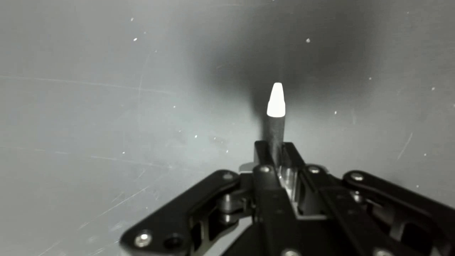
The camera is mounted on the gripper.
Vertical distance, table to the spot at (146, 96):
0 mm
